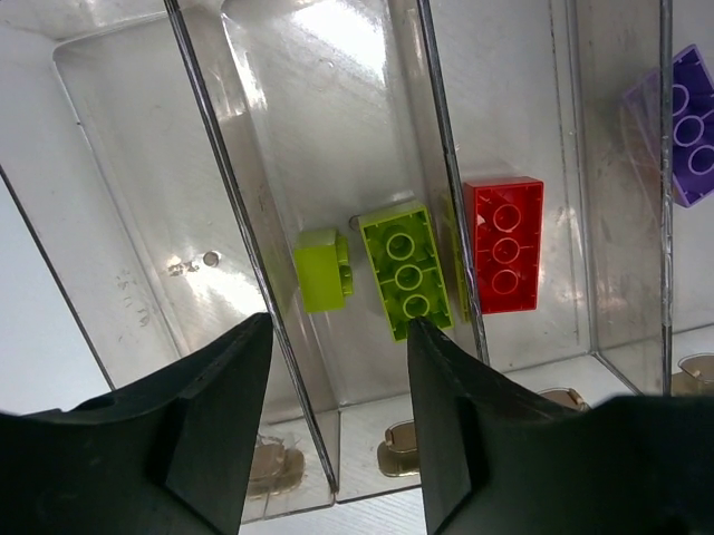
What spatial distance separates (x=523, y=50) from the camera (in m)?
0.20

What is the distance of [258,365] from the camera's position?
0.13 m

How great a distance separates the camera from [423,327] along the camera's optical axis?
0.419ft

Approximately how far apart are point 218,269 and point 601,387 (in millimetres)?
211

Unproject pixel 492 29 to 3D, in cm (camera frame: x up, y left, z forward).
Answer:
(11.0, -6.3, 19.4)

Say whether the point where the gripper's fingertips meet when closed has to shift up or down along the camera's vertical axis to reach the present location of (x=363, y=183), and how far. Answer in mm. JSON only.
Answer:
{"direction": "up", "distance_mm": 62}

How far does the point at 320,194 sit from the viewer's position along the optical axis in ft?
0.71

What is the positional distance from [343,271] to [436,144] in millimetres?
75

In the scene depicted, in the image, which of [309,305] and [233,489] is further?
[309,305]

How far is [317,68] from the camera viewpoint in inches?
7.74

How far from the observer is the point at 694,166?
19.7 centimetres

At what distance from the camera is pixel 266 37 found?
192 mm

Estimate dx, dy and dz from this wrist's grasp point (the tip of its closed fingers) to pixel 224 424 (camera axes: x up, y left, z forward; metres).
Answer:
(-0.017, 0.023, -0.052)

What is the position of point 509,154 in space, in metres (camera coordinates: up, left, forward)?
(0.059, -0.077, 0.213)

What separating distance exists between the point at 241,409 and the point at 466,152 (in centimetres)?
16.1

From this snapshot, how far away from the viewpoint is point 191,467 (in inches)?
3.07

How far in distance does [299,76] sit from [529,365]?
20.0 centimetres

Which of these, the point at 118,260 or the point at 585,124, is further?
the point at 118,260

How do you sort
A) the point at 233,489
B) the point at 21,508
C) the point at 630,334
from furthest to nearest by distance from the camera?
the point at 630,334
the point at 233,489
the point at 21,508

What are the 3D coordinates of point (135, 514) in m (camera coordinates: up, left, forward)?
(-0.036, 0.032, 0.064)

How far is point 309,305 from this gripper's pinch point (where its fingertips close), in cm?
5.2

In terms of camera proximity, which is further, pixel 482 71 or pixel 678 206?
pixel 678 206

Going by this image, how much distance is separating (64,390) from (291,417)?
0.437ft

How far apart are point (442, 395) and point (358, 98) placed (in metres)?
0.15

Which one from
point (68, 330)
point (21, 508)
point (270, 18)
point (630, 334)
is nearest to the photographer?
point (21, 508)

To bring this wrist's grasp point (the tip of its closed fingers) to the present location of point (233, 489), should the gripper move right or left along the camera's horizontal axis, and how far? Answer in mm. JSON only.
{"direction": "left", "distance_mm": 23}

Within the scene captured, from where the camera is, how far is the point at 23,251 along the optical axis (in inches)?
8.77
